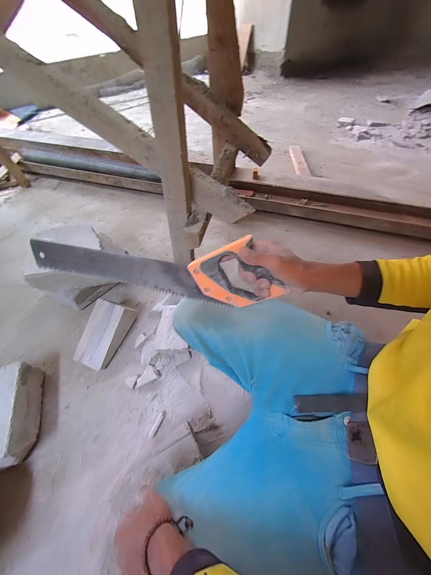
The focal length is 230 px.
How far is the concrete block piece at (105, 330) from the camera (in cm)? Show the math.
Edge pixels: (119, 304), (87, 367)
Actual size ~ 22.4 cm
Size in pixels = sqrt((119 - 87)**2 + (367 - 304)**2) = 71 px
Distance from the camera = focal length * actual size / size in pixels = 230 * 22.4 / 71 = 72.6 cm
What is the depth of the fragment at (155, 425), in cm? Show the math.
Edge pixels: (163, 411), (150, 439)
Actual size ~ 8.2 cm
Size in pixels = sqrt((163 - 150)**2 + (439 - 411)**2) = 31 px
Distance from the camera = focal length * actual size / size in pixels = 230 * 8.2 / 31 = 60.8 cm
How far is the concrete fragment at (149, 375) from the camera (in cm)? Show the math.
Edge pixels: (135, 387), (159, 374)
Actual size ~ 8.1 cm
Size in pixels = sqrt((159 - 135)**2 + (387 - 374)**2) = 27 px
Distance from the camera = focal length * actual size / size in pixels = 230 * 8.1 / 27 = 69.0 cm
